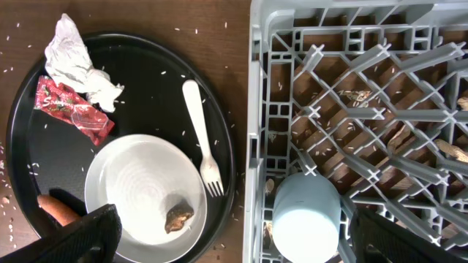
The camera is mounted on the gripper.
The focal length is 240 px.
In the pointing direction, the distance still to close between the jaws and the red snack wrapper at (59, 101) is 0.260 m.
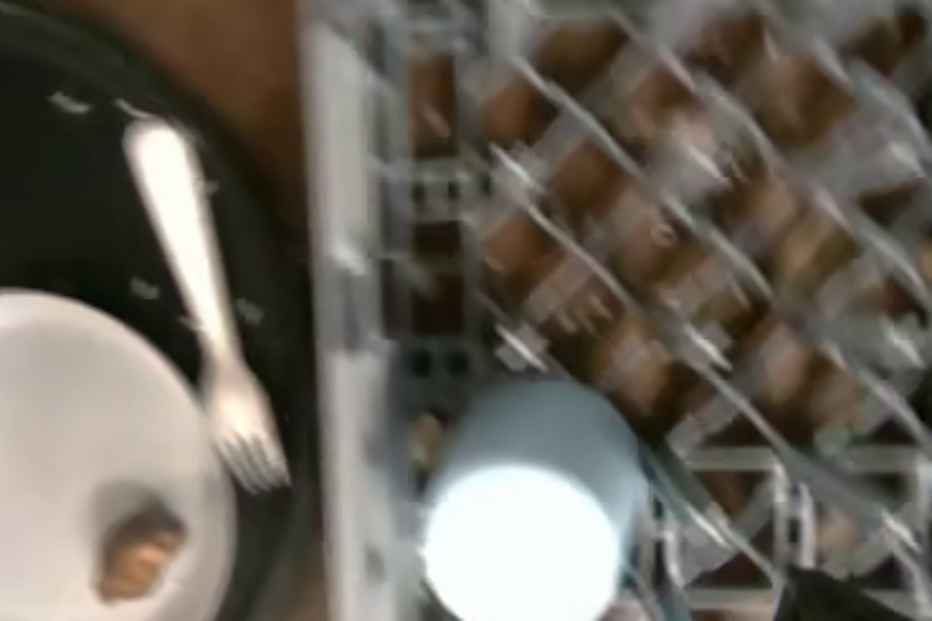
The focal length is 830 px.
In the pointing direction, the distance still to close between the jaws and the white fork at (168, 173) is 0.266 m.
